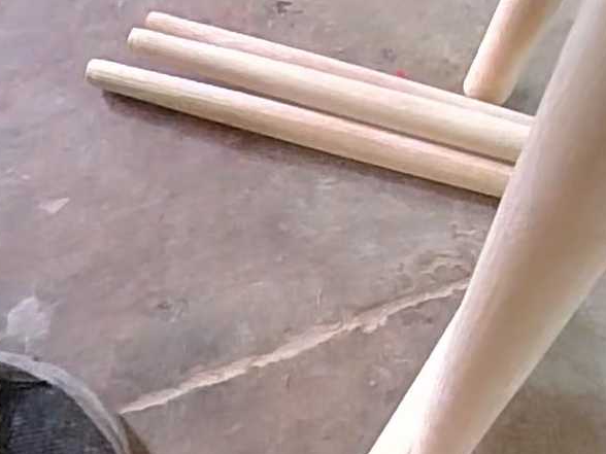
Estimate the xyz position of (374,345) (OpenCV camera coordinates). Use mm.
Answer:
(44, 72, 447)

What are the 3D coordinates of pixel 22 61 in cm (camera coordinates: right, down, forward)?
(-20.5, -12.1, 54.4)

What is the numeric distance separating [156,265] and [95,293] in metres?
0.04

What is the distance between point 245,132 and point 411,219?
12.8 centimetres

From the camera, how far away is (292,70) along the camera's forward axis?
488mm

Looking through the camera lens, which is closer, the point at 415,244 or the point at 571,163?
the point at 571,163

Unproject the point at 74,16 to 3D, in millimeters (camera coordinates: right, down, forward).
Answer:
(-172, -159, 560)

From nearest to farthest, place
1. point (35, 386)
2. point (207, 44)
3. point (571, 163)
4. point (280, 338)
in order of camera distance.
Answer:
point (571, 163), point (35, 386), point (280, 338), point (207, 44)

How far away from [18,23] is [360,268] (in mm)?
321

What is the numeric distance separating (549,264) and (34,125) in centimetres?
45.2

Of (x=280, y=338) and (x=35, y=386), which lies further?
(x=280, y=338)

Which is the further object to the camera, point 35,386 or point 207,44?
point 207,44

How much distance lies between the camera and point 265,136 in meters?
0.50

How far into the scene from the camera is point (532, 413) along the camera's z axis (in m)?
0.42

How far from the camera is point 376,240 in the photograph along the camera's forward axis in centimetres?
47.4

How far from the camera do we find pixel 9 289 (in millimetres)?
473

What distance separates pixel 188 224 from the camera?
48.4 centimetres

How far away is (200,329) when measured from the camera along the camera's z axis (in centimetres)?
45.7

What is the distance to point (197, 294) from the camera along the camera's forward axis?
1.526ft

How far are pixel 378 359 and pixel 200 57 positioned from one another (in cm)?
23.4

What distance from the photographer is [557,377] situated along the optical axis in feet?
1.42

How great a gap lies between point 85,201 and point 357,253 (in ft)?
0.61

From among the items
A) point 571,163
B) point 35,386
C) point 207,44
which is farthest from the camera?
point 207,44
